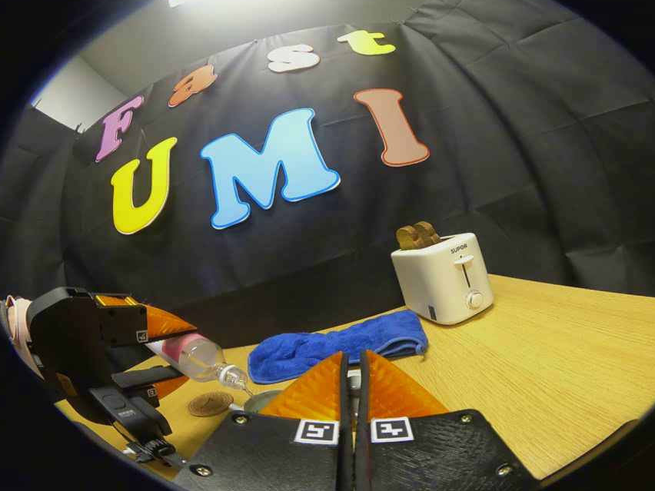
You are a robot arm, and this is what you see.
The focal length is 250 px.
<question>how far between point (172, 154) and point (382, 305)
(in cm) Return JSON.</question>
<answer>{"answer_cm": 85.0}</answer>
<question>How far do you reckon point (536, 295) is from point (478, 319), in cm? Return JSON.</question>
<answer>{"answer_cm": 12.8}</answer>
<question>I want to know how far point (478, 319) is from the camera. (in cm) Return JSON.</question>
<answer>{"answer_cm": 34.1}</answer>
<question>Work out how far point (382, 149) is from the camera's viewpoint. (in cm) Return JSON.</question>
<answer>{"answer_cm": 64.0}</answer>
<question>Point (172, 154) or point (441, 307), farther from camera? Return JSON.</question>
<answer>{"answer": "point (172, 154)"}</answer>
